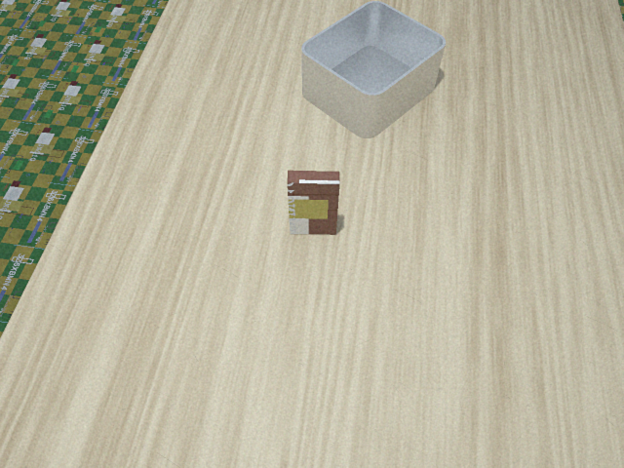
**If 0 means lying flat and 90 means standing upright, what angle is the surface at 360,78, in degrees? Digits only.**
0

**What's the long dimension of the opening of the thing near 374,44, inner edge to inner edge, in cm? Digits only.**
11.2

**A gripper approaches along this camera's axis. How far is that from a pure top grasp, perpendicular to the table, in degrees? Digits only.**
33

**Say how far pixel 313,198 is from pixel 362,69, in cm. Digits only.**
22.6

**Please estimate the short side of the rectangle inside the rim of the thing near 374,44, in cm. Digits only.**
9.6

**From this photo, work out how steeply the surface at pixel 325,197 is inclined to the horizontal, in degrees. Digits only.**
90

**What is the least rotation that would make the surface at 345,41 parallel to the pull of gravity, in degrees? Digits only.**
0

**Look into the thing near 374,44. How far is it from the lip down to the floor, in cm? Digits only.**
5.4

